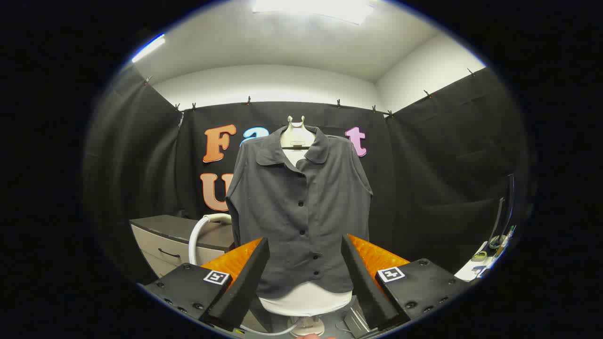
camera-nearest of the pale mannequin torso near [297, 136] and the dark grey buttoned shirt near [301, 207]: dark grey buttoned shirt
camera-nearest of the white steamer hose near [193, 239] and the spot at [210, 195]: white steamer hose near [193, 239]
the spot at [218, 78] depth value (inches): 54.3
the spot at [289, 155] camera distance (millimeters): 568
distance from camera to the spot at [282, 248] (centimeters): 46.7
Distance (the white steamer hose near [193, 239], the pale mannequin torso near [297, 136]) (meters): 0.618
